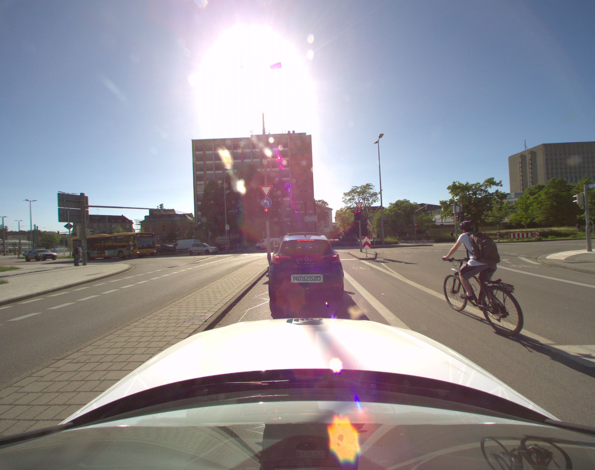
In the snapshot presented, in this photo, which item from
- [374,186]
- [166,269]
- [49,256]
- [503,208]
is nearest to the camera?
[166,269]

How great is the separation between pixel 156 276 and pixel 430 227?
49562 mm

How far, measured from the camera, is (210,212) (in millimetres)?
50077

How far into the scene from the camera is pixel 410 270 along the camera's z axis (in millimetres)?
8960

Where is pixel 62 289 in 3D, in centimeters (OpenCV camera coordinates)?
(-877, 204, 818)

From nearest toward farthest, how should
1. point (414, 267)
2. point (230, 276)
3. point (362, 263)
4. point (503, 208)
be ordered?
point (230, 276), point (414, 267), point (362, 263), point (503, 208)

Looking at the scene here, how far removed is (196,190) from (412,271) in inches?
3305

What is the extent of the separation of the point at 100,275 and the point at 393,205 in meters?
45.5

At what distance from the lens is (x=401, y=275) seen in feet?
26.0

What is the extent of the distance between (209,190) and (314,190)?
3924 centimetres

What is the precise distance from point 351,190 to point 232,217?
3609 cm

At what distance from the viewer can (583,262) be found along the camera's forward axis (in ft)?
29.2

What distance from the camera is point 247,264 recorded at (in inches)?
439

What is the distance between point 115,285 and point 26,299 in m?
2.12

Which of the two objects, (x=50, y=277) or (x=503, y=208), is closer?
(x=50, y=277)

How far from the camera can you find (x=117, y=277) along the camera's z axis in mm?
10439

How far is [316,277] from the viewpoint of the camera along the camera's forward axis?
16.3 feet

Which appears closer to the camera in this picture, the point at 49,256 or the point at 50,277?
the point at 50,277

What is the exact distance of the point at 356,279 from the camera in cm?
747

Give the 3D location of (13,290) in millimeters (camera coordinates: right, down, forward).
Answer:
(-10739, 2082, 8298)

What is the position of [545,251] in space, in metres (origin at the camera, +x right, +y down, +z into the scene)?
(13.92, 1.00, 12.73)

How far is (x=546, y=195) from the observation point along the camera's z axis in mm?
46872

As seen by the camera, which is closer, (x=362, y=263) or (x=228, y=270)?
(x=228, y=270)
